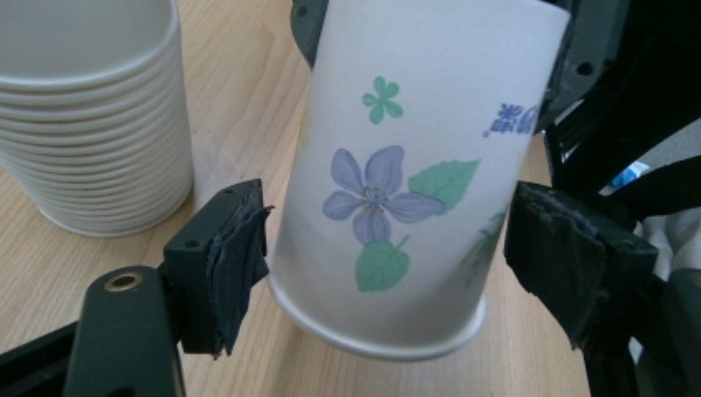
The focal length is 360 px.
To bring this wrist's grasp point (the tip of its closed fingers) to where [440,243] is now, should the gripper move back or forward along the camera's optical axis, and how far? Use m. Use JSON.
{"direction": "back", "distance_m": 0.034}

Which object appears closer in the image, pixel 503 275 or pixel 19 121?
pixel 19 121

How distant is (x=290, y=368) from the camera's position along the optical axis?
0.532ft

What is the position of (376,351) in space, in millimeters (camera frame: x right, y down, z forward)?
(6, 36, 85)

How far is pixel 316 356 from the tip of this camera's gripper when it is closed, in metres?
0.095

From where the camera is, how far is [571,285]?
79 mm

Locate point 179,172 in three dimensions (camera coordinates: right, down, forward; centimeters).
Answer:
(-8.1, -1.2, 17.0)

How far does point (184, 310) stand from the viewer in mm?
69

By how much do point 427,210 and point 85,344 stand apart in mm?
61

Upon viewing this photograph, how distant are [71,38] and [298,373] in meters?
0.147

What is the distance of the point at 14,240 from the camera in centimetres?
15.7

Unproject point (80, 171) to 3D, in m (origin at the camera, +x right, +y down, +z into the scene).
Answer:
(-0.097, -0.010, 0.127)

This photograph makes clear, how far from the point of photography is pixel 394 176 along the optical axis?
0.073m

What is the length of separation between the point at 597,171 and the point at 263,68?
1.195ft

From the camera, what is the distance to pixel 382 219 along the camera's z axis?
0.249ft

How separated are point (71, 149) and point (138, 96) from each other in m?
0.029

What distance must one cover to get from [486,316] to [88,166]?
205 mm

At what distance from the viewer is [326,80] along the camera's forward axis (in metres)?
0.075

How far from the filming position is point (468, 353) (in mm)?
191

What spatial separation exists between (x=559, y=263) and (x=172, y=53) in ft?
0.437

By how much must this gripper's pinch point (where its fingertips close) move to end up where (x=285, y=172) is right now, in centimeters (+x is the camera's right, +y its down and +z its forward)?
(-4.9, -1.7, 10.5)

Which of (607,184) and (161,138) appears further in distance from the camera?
(607,184)

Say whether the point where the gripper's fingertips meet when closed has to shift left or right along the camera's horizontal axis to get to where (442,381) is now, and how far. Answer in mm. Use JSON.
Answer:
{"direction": "right", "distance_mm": 36}

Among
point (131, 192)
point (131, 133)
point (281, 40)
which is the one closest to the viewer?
point (131, 133)

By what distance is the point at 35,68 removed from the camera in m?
0.093

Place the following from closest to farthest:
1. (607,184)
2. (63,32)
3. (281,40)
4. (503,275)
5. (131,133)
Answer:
(63,32) < (131,133) < (503,275) < (281,40) < (607,184)

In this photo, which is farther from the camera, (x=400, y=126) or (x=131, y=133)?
(x=131, y=133)
